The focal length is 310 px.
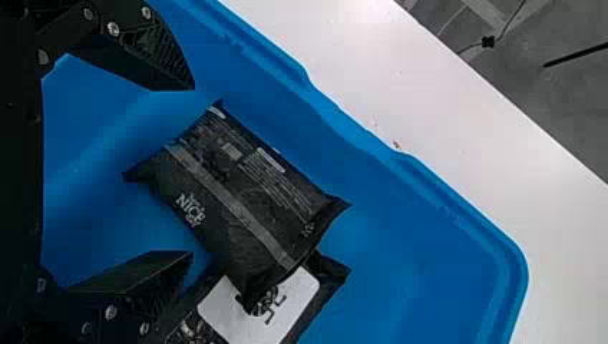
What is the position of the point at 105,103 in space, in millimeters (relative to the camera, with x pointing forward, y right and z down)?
(211, -136, -46)

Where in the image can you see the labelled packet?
[294,301]

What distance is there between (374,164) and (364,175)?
1.7 centimetres

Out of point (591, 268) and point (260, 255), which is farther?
point (591, 268)

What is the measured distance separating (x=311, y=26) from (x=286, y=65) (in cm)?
12.4

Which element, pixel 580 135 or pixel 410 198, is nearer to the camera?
pixel 410 198

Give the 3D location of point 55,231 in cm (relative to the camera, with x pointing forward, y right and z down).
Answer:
(20.2, -16.3, 4.0)

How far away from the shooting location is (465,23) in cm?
144.1

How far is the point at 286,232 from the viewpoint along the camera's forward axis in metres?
0.197

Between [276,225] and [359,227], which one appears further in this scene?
[359,227]

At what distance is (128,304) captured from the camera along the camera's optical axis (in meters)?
0.115

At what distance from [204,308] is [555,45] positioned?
2.063 m

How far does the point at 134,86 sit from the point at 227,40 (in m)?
0.085

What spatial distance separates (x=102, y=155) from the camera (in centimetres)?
21.9

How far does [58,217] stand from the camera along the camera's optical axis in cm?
20.4

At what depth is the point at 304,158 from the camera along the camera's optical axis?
0.818ft

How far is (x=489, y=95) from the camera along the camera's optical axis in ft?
1.113

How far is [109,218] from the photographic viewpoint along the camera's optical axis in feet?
0.697
